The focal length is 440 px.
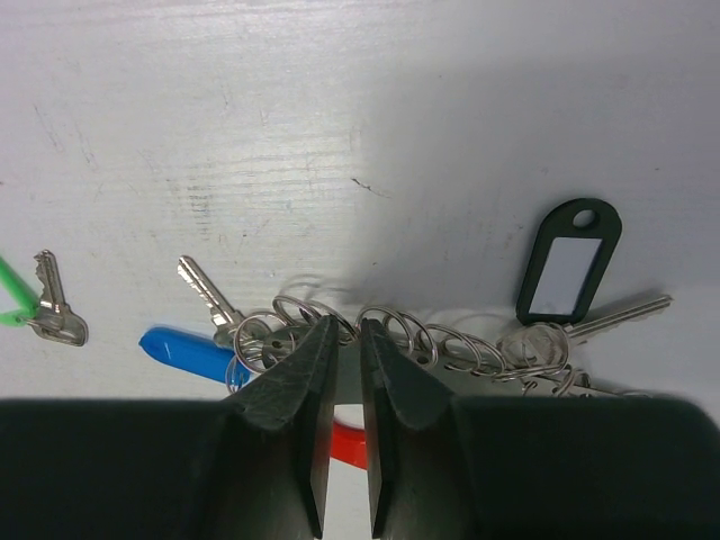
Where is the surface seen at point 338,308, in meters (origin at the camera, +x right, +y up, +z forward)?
(-0.007, -0.015, 0.160)

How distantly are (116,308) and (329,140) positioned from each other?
12.3cm

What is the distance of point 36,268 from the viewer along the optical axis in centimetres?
17.6

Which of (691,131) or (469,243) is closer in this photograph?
(691,131)

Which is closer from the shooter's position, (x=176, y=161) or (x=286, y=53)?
(x=286, y=53)

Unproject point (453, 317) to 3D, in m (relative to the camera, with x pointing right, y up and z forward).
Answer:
(0.033, -0.017, 0.152)

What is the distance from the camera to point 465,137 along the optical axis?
4.58 inches

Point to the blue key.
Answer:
(186, 352)

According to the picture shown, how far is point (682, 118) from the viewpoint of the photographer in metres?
0.105

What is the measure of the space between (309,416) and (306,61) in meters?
0.086

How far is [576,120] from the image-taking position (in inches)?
4.30

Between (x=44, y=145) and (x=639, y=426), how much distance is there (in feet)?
0.558

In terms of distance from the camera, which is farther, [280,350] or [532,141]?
[280,350]

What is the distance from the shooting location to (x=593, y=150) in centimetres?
11.3

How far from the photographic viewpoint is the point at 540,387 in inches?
6.24

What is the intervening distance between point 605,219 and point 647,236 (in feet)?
0.051

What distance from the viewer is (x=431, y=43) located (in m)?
0.104

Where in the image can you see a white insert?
(568,264)

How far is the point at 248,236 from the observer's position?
0.149 meters
